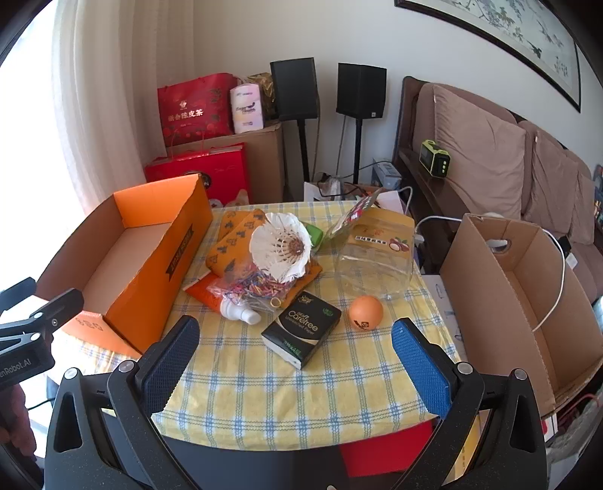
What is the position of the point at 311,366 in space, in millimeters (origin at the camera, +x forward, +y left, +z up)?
(214, -16, -118)

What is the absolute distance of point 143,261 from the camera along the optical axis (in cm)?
34.4

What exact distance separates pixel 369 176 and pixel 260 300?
3.417 feet

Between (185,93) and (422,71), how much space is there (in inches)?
39.10

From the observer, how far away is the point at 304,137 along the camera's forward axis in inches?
32.10

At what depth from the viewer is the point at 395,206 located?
74.0cm

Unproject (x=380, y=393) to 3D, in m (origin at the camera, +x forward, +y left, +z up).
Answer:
(0.185, -0.082, -0.140)

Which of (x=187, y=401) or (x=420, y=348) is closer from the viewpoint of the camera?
(x=420, y=348)

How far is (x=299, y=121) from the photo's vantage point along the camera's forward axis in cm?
76.2

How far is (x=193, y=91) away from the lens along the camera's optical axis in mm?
524

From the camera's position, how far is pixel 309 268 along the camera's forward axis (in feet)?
0.96

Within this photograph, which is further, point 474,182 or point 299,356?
point 474,182

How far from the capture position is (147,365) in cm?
6.2

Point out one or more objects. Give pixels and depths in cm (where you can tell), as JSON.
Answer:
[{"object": "orange patterned cloth", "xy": [230, 244], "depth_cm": 29.6}, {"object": "white shuttlecock", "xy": [280, 248], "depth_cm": 24.3}, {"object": "clear pouch", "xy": [373, 259]}, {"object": "bench", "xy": [301, 395], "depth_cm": 19.0}, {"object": "orange ball", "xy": [366, 312], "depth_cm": 22.5}, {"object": "orange spray bottle", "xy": [225, 303], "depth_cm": 24.2}]

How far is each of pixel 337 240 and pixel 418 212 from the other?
459 millimetres

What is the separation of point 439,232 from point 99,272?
751mm

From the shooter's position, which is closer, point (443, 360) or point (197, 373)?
point (443, 360)

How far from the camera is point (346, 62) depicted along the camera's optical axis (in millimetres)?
730
